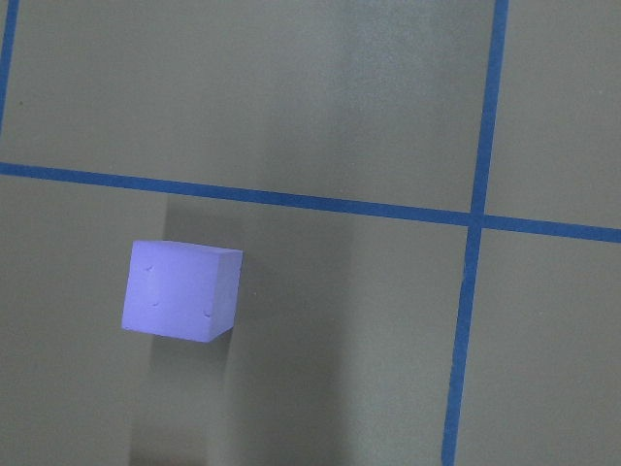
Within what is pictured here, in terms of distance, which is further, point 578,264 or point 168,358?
point 168,358

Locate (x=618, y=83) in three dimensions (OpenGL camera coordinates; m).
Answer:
(0.228, 0.110, -0.330)

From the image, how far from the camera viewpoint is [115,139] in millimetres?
371

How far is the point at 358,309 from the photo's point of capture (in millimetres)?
347

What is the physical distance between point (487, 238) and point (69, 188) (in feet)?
1.116

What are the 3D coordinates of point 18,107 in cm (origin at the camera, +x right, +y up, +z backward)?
(-24.9, 10.6, -38.1)

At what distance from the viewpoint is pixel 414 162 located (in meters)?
0.345

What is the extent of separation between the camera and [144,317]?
11.89 inches

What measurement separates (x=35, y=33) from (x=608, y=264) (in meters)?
0.497

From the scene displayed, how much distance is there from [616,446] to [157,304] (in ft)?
1.132

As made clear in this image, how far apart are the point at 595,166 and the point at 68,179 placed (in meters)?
0.416

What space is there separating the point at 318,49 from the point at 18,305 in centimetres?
32.8

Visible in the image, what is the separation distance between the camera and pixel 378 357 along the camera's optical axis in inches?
13.57

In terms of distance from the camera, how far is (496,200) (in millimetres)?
338

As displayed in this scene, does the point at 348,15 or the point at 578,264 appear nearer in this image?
the point at 578,264

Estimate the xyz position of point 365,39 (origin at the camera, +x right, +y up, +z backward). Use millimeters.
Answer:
(43, 150, -350)

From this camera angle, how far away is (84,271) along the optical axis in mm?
372

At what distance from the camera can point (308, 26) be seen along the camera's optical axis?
35.5cm

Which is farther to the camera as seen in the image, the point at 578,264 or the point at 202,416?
the point at 202,416

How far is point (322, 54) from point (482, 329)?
0.806 ft

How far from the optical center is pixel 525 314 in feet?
1.095
